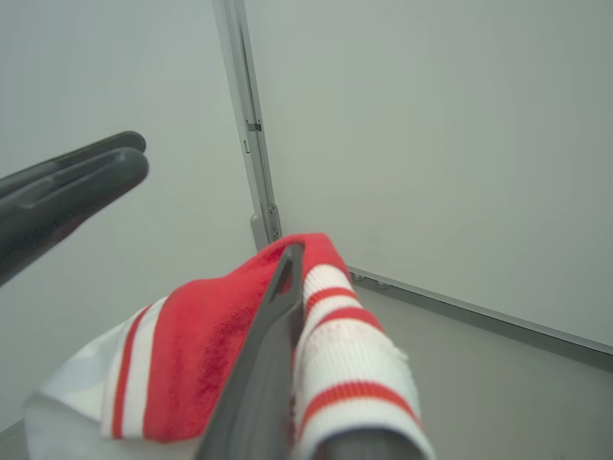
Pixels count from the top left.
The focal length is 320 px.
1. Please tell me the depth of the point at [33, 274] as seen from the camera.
Approximately 55.2 cm
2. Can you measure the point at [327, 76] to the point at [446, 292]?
Approximately 60.9 cm
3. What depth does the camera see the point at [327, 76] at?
Approximately 75.2 cm
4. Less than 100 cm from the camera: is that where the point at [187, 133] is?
Yes
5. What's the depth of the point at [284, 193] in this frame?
Approximately 100.6 cm
